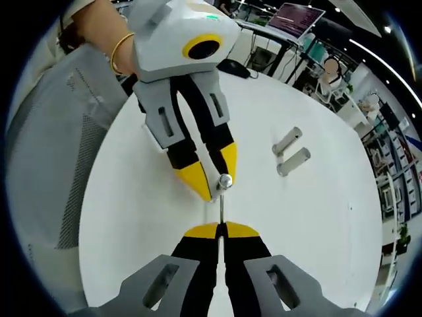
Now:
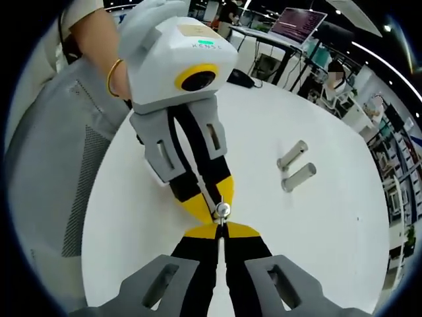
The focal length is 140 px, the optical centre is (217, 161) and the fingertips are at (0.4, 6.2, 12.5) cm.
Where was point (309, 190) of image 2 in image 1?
[304, 175]
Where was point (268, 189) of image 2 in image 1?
[263, 174]
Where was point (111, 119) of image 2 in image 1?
[108, 109]
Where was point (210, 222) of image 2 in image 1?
[208, 199]
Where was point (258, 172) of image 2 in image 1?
[254, 157]
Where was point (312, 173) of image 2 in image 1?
[306, 157]
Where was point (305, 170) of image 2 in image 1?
[299, 154]
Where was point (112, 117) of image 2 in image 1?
[109, 107]
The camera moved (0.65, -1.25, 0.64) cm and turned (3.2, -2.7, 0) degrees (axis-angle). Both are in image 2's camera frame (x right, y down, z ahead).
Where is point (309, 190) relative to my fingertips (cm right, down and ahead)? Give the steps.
Same point in image 1: (304, 175)
Lens distortion: too large to triangulate
Estimated depth ≈ 22.3 cm
Right of the camera ≈ 17.5 cm
Down from the camera ≈ 5.6 cm
Offset = (right, down, depth) − fingertips = (17.5, 5.6, 22.3) − (0.4, 6.2, 12.5) = (17.1, -0.6, 9.8) cm
Between the fingers? no
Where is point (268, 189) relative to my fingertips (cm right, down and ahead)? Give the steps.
Same point in image 1: (263, 174)
Lens distortion: small
Without the rotation = (263, 174) rotated by (-3.2, 2.7, 0) degrees = (271, 182)
Disparity in y = 182 − 189 = -7 px, too small to triangulate
Estimated depth ≈ 20.6 cm
Right of the camera ≈ 7.8 cm
Down from the camera ≈ 4.4 cm
Offset = (right, down, depth) − fingertips = (7.8, 4.4, 20.6) − (0.4, 6.2, 12.5) = (7.4, -1.8, 8.1) cm
Between the fingers? no
